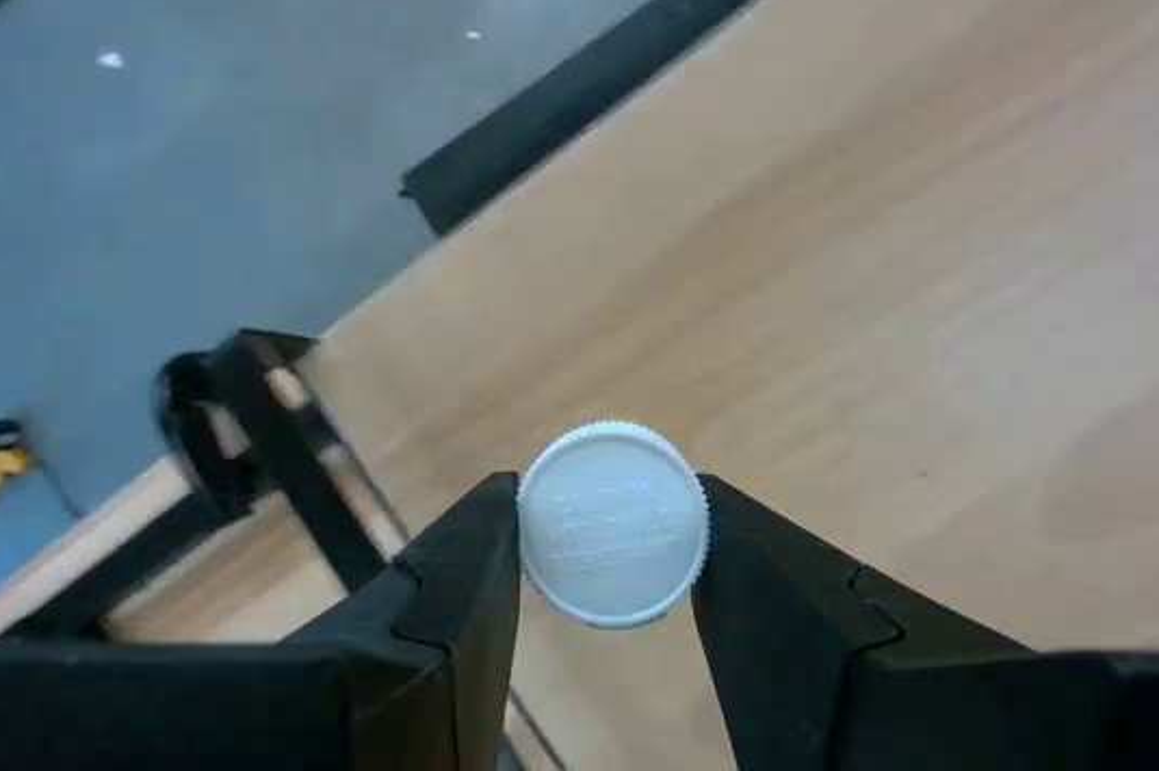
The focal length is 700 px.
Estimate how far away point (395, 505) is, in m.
0.167
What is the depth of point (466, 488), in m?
0.166
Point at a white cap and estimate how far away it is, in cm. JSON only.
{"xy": [611, 497], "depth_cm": 9.8}
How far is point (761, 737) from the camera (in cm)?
7.8
